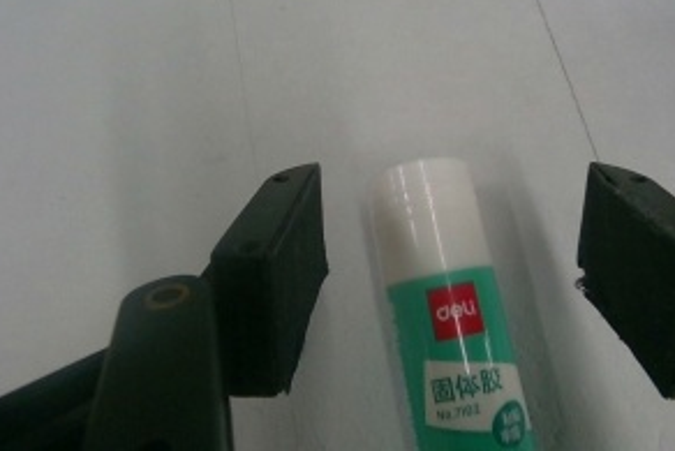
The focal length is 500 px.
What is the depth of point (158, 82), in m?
0.152
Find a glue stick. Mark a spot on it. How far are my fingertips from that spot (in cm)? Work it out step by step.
Where the fingertips would meet: at (447, 202), depth ≈ 11.2 cm
Glue stick: at (468, 408), depth ≈ 9.7 cm
Forward = object depth - fingertip depth = 9.7 - 11.2 = -1.5 cm
Right of the fingertips ≈ 0.3 cm
Down from the fingertips ≈ 3.9 cm
Total distance = √(forward² + right² + down²) = √((-1.5)² + 0.3² + 3.9²) = 4.2 cm
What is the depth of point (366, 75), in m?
0.148
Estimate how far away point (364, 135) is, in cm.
14.3
